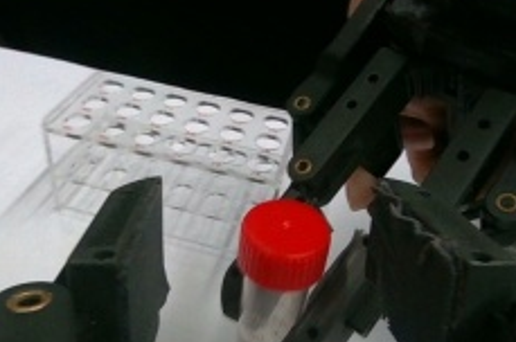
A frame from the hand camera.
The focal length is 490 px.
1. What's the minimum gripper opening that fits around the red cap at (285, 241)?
Roughly 20 millimetres.
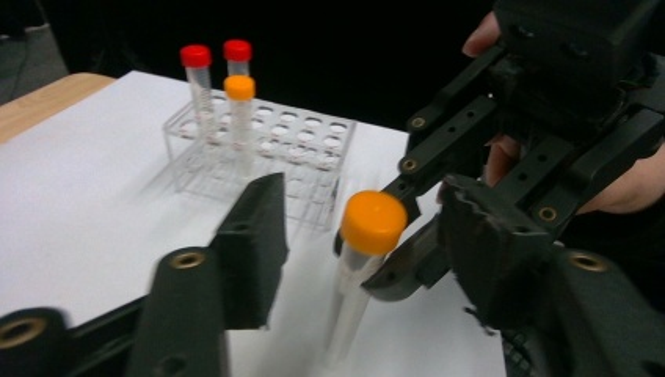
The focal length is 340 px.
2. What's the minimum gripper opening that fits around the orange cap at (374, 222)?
Roughly 20 millimetres.
